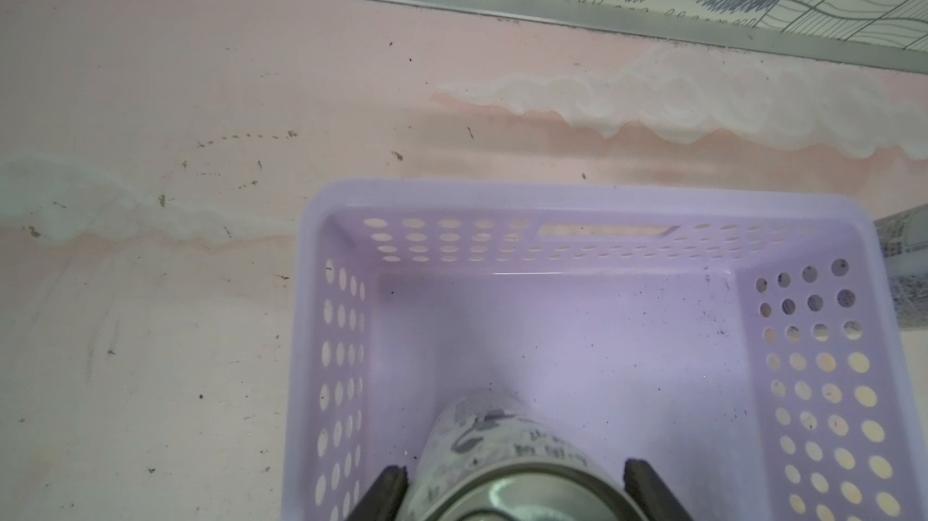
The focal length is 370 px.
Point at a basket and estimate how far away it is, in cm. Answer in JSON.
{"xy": [681, 320], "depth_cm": 23.9}
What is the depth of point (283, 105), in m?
0.222
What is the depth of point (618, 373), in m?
0.224
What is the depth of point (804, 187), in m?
0.280
